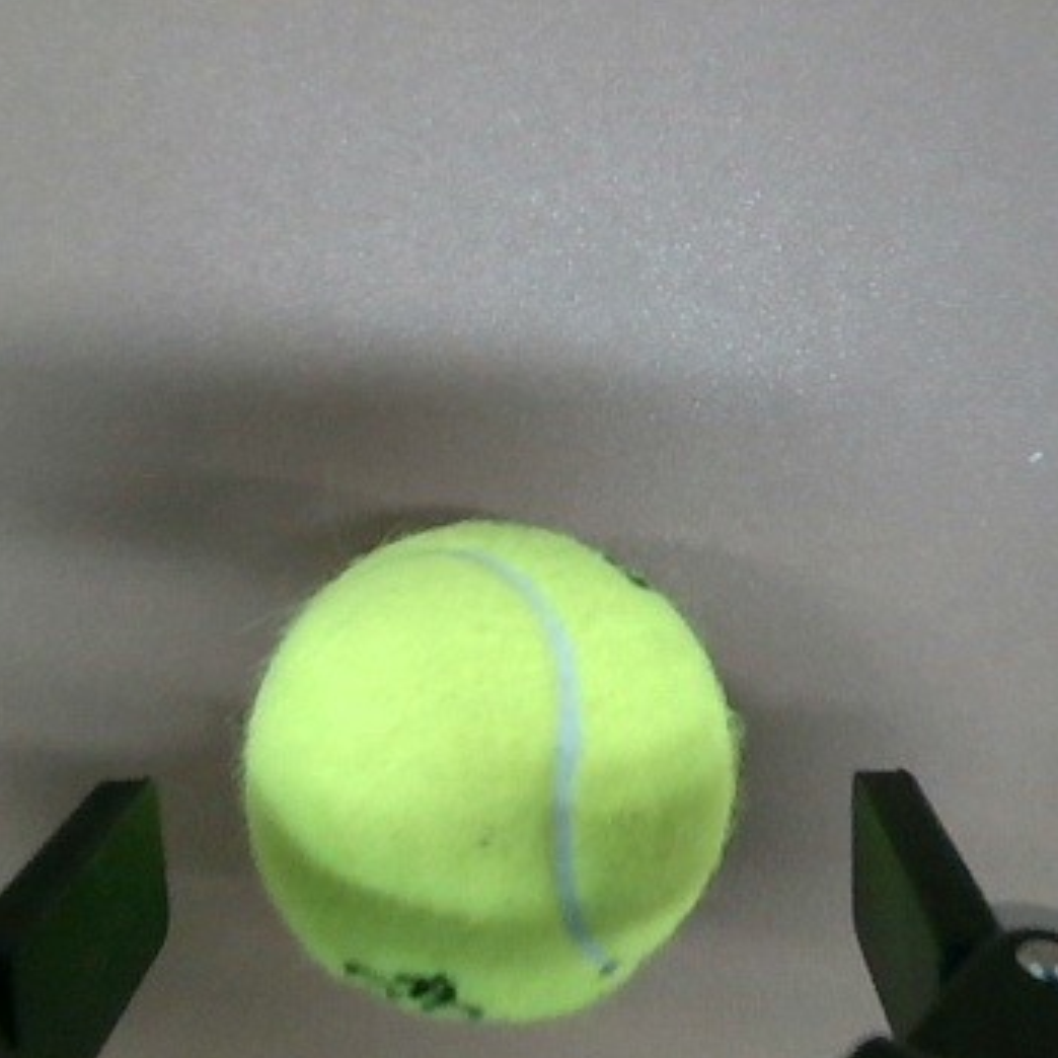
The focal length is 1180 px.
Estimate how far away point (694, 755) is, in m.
0.153
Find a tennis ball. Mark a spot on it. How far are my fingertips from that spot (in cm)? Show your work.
Where the fingertips would meet: at (510, 819), depth ≈ 16.4 cm
Tennis ball: at (497, 734), depth ≈ 14.2 cm
Ahead = object depth − fingertip depth = 14.2 − 16.4 = -2.2 cm
Right of the fingertips ≈ 0.0 cm
Down from the fingertips ≈ -1.8 cm
Distance = √(ahead² + right² + down²) = √((-2.2)² + 0.0² + (-1.8)²) = 2.8 cm
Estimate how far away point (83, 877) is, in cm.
12.8
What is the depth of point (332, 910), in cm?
14.6
